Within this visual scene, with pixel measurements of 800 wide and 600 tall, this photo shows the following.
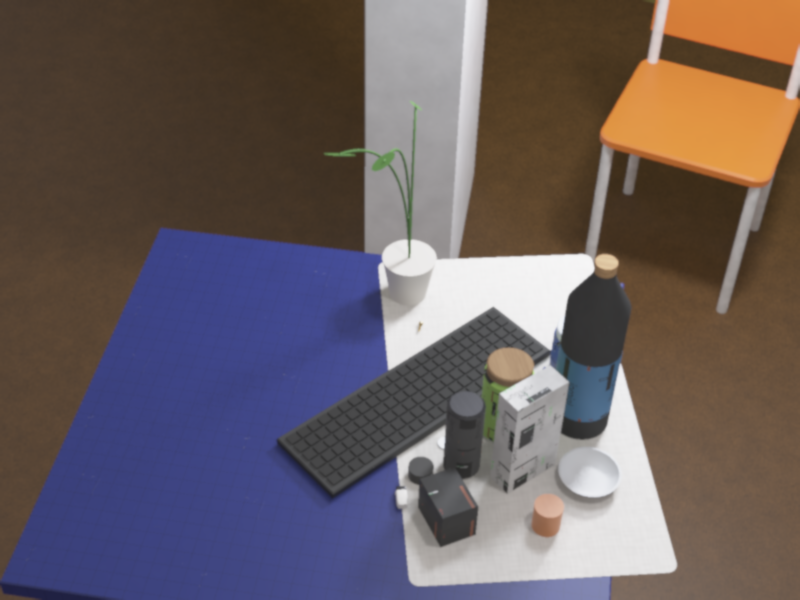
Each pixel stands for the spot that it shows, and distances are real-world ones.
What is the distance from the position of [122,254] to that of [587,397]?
205.3cm

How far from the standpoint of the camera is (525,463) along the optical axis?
5.761 feet

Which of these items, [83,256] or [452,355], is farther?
[83,256]

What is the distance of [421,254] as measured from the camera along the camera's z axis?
202.2 centimetres

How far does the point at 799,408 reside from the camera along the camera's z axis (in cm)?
317.5

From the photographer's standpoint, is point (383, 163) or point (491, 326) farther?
point (491, 326)

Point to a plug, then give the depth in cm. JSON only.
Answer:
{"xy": [401, 497], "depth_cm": 175.5}

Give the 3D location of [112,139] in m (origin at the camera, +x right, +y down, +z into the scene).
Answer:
(-0.891, -0.497, 3.921)

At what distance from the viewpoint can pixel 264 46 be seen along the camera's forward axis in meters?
4.318

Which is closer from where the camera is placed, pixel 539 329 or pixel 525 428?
pixel 525 428

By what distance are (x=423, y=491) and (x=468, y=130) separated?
1.746 m

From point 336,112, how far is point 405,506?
2.471 metres

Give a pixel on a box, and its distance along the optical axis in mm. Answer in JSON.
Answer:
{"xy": [447, 506], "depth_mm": 1680}

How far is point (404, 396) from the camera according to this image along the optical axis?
74.15 inches

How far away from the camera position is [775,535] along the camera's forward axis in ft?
9.491

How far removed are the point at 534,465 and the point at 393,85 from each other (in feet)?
4.298

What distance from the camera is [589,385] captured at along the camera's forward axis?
177.1 cm

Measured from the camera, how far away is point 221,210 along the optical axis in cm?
368.5

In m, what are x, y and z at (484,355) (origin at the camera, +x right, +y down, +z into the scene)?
(0.130, 0.085, 1.948)
